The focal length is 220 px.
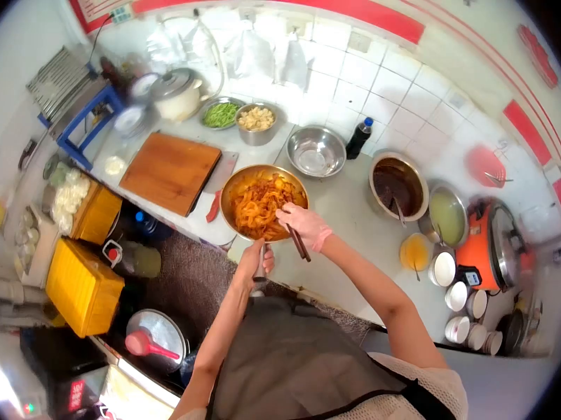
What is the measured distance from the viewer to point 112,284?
2.506 ft

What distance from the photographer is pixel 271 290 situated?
1333mm

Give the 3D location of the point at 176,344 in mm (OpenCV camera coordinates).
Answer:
(-532, 707, 868)

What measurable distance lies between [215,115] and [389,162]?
29.38 inches

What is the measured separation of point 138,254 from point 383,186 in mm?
1353

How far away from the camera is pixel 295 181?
0.624 meters

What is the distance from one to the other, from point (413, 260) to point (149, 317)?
1.319 m

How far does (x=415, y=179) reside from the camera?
0.705 meters

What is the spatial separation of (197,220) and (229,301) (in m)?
0.389

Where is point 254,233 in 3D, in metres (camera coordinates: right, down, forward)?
(-0.071, 0.065, 0.578)

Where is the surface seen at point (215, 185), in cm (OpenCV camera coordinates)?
(-23.9, -9.2, 76.9)

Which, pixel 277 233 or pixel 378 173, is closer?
pixel 277 233

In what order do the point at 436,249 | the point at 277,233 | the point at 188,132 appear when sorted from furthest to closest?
the point at 188,132
the point at 436,249
the point at 277,233

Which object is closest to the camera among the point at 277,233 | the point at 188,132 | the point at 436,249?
the point at 277,233

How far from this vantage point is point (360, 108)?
0.666 m

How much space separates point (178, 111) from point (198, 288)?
3.637 feet

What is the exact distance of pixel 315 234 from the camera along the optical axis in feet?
1.540

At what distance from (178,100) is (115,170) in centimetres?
41.3

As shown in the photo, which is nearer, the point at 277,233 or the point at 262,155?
the point at 277,233

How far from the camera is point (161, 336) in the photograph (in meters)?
0.890

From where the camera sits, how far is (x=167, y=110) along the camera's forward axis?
0.787 m

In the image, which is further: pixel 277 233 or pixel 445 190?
pixel 445 190

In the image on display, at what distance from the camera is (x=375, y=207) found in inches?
29.64
